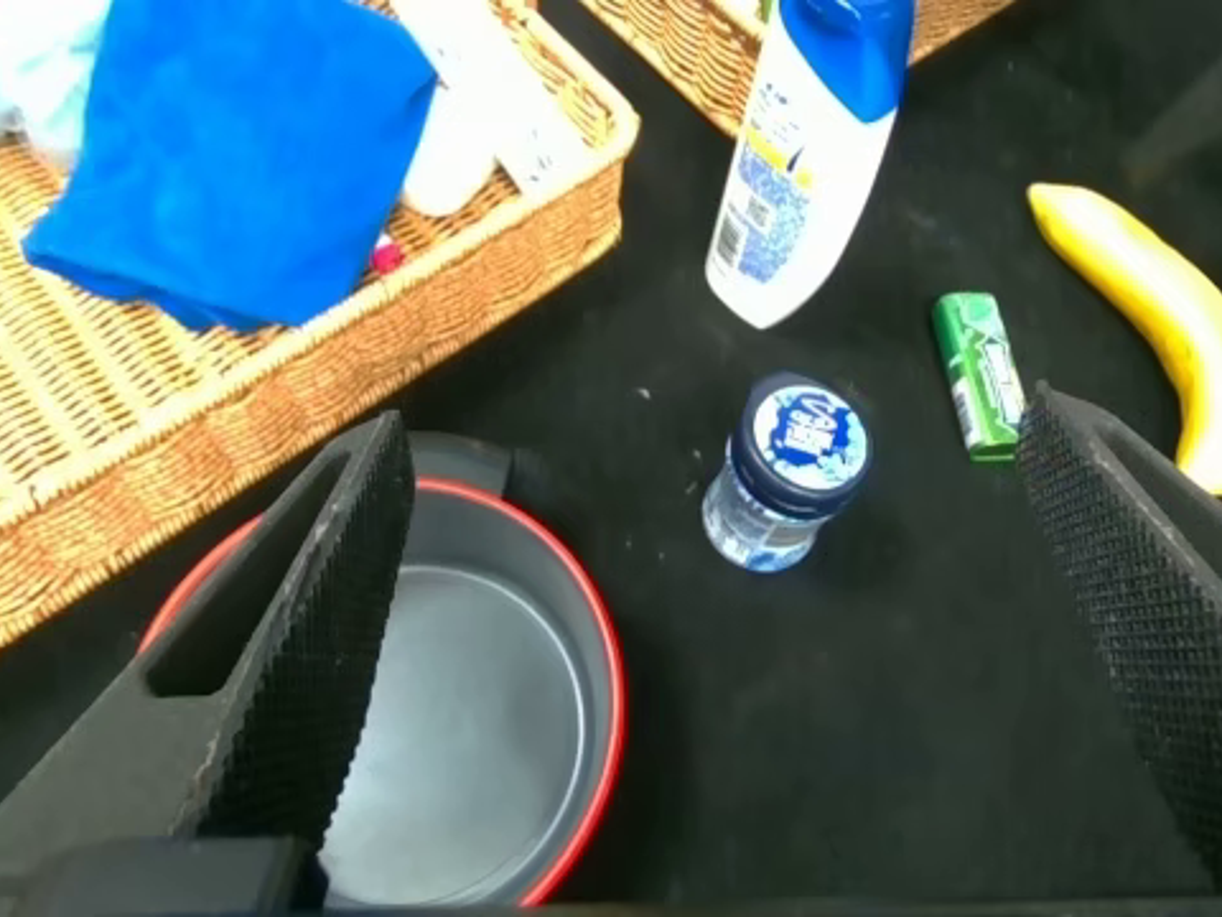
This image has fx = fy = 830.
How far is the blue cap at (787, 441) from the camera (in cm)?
28.1
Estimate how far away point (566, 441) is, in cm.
35.6
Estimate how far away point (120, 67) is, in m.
0.331
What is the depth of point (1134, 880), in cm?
30.6
